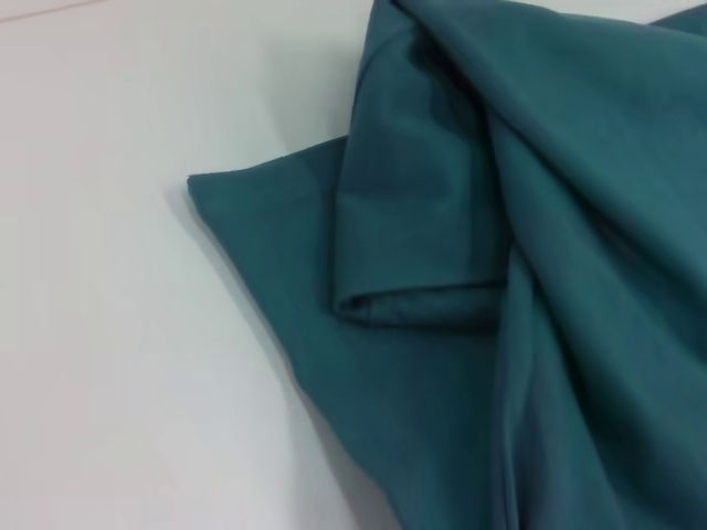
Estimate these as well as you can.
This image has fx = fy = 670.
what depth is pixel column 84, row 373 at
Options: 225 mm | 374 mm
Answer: 225 mm
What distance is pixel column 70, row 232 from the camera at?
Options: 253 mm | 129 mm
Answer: 253 mm
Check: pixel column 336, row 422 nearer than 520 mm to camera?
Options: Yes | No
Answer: Yes
